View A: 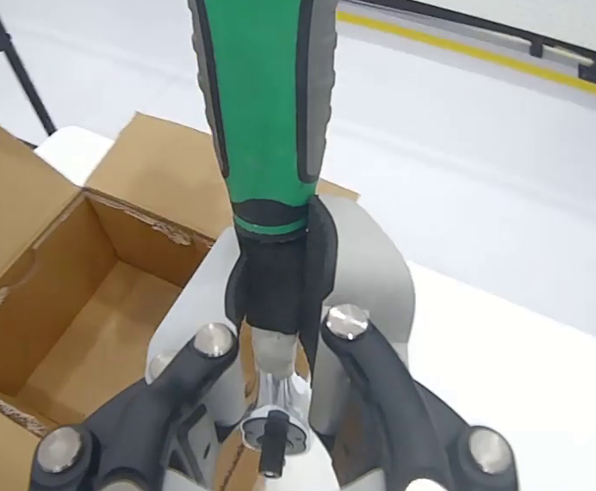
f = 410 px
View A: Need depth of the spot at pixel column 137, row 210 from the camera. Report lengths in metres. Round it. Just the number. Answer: 0.47
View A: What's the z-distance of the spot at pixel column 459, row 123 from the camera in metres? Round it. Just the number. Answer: 1.76
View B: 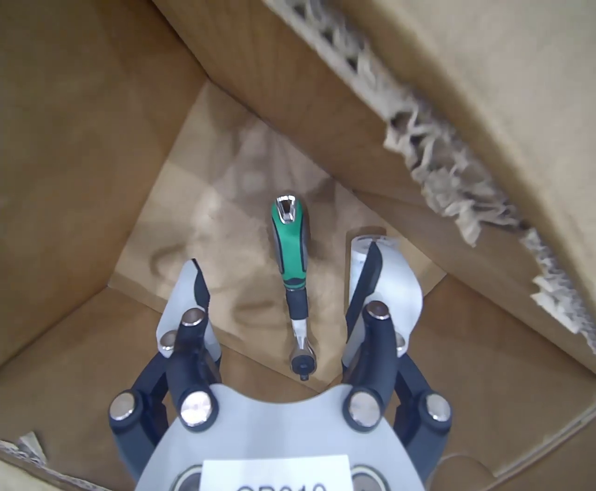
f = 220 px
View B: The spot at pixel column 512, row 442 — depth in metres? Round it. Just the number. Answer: 0.13
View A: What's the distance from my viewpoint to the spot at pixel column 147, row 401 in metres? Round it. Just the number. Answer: 0.08
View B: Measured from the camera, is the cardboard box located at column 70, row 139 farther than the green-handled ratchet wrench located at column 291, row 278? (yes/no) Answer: No.
